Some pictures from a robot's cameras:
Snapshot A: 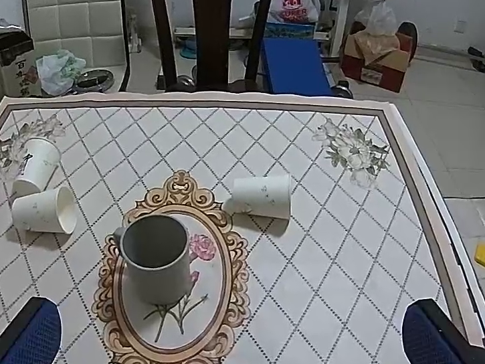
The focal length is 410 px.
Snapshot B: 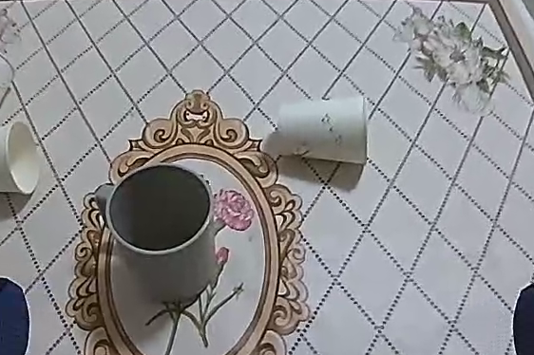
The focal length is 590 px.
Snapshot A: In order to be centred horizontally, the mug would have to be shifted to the right.
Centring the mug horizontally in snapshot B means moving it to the right.
